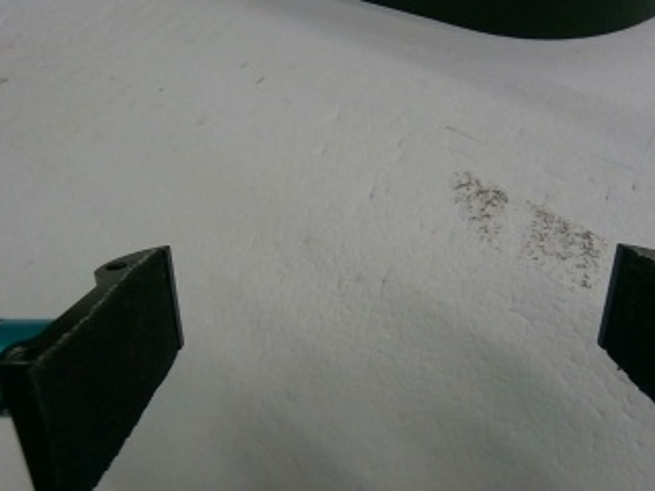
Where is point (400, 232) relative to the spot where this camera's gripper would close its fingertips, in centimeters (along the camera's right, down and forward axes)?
(1.1, -1.3, 3.1)

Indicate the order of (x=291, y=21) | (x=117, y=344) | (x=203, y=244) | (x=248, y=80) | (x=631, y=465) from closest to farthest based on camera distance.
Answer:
1. (x=117, y=344)
2. (x=631, y=465)
3. (x=203, y=244)
4. (x=248, y=80)
5. (x=291, y=21)

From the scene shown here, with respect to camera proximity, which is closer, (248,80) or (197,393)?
(197,393)

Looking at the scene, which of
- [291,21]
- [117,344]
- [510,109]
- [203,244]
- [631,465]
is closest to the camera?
[117,344]

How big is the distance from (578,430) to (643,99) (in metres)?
0.13

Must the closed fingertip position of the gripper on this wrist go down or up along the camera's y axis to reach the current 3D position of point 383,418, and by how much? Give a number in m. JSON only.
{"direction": "down", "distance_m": 0.035}

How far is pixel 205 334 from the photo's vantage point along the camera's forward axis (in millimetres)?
129

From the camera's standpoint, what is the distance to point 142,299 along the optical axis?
8.0 cm

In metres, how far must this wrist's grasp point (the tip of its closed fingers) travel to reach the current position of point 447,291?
0.03

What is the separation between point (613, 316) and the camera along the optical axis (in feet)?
0.29

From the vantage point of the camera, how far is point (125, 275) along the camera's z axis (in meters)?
0.08

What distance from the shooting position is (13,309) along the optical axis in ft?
0.46

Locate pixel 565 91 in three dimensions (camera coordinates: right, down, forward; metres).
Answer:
(0.094, -0.061, 0.171)

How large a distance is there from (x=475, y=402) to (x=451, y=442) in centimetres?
1.2

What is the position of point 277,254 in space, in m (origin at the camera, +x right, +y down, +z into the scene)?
(-0.016, 0.003, 0.142)

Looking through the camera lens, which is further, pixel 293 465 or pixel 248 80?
pixel 248 80

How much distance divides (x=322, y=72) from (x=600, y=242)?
12.7cm

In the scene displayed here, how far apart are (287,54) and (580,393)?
0.17 meters

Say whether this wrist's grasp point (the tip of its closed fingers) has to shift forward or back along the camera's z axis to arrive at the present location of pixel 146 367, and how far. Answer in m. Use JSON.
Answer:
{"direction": "back", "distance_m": 0.032}

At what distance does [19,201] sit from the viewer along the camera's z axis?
0.17 m

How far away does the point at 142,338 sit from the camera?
0.259 ft

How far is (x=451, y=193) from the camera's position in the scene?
149mm

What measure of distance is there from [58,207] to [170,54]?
0.09 meters

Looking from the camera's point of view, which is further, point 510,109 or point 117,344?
point 510,109

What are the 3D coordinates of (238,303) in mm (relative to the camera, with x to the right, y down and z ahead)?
(-27, 17, 134)

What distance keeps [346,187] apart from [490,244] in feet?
0.17

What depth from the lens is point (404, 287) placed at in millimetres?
131
